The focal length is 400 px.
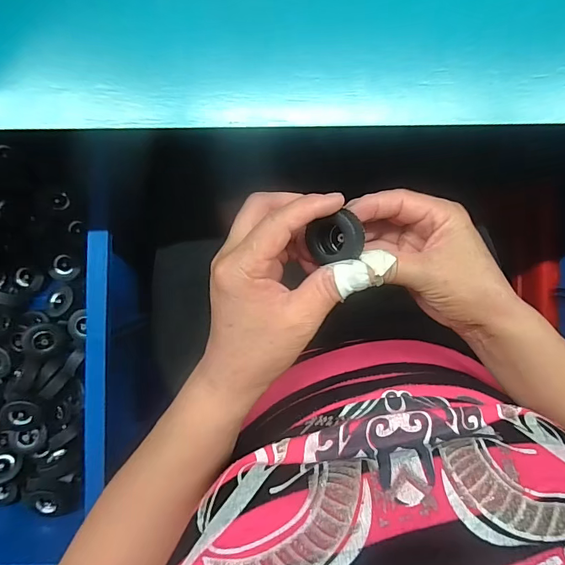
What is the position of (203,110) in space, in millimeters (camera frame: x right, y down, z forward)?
(-45, -107, 253)

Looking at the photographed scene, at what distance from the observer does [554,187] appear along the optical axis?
1.660 feet

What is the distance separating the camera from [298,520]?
20.9 cm

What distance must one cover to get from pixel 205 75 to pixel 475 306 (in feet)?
0.740

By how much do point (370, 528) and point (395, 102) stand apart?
0.800ft

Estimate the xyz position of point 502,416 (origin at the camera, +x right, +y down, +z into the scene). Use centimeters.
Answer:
(14.2, 8.5, 24.5)

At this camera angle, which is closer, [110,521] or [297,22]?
[297,22]

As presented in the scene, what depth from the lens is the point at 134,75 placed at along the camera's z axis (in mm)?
254

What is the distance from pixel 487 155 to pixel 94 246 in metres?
0.551

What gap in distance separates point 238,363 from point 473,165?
544 mm

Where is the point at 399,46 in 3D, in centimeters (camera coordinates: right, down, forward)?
(7.8, -15.7, 25.0)

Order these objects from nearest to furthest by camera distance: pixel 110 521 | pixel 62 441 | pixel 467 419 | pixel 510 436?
pixel 510 436 < pixel 467 419 < pixel 110 521 < pixel 62 441

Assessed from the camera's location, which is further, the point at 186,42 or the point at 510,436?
the point at 186,42

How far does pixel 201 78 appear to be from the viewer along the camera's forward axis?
25.3cm

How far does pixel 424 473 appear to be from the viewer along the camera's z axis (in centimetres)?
21.2

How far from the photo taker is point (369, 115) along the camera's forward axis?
0.818 feet

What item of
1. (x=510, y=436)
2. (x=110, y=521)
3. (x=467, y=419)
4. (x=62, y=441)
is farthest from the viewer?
(x=62, y=441)

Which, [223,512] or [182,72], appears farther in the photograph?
[182,72]

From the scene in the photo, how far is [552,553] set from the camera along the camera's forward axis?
162 millimetres

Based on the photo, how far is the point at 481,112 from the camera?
24.6cm

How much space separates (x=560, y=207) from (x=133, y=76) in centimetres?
53.2

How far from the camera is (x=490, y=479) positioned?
200 millimetres

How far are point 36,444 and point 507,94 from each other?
1.863 feet
